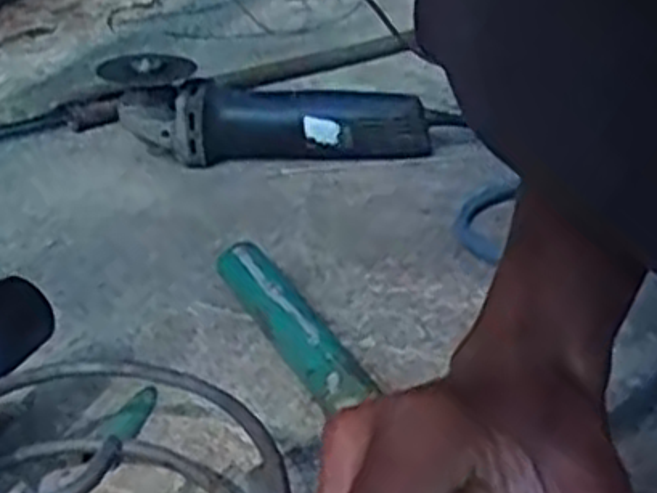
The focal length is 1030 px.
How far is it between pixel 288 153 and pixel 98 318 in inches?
11.47

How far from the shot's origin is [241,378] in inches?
24.96

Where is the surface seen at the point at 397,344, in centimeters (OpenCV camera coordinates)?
(4.4, 6.3, 66.0)

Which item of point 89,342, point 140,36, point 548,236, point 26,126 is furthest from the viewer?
point 140,36

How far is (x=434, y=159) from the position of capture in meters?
0.94

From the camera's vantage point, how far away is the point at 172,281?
0.75 metres

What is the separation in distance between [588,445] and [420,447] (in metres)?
0.05

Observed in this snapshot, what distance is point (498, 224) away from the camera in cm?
79.6

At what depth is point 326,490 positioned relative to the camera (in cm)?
27.4

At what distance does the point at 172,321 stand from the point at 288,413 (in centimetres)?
13.4

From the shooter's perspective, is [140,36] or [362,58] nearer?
[362,58]

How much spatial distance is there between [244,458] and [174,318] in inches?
6.30

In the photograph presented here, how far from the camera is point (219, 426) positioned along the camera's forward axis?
0.59 metres

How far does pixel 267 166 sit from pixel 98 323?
288 millimetres

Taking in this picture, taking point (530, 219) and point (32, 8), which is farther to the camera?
point (32, 8)

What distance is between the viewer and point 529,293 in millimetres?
346

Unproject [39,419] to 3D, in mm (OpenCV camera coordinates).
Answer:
(-171, 103, 609)

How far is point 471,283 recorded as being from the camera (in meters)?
0.72

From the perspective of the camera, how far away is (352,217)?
2.735 ft

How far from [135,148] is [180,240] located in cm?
20.2

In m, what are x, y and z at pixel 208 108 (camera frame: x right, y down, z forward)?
(-0.106, -0.122, 0.908)

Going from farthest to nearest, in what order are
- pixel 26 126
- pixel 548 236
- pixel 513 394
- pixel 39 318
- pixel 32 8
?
pixel 32 8, pixel 26 126, pixel 39 318, pixel 548 236, pixel 513 394

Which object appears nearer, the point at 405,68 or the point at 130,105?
the point at 130,105
